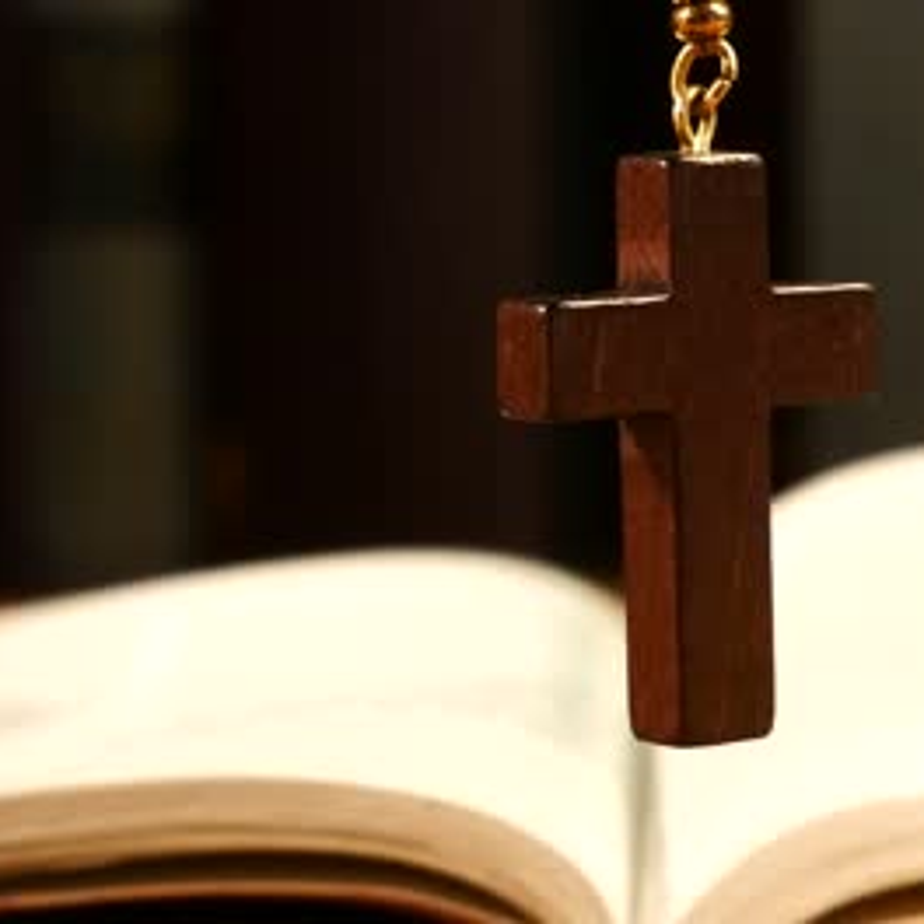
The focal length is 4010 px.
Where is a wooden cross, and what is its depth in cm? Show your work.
Pixel: (687, 421)
Edge pixels: (673, 155), (701, 743)
Span in pixels = sqrt((701 - 673)**2 + (743 - 155)**2) = 589 px
True span ~ 4.0 cm
Distance = focal length * true span / span in pixels = 4010 * 4.0 / 589 = 27.2 cm
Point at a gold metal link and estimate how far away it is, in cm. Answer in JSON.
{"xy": [701, 96], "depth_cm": 27.6}
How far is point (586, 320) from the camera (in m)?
0.268
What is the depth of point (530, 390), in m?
0.269
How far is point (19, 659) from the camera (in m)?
0.334
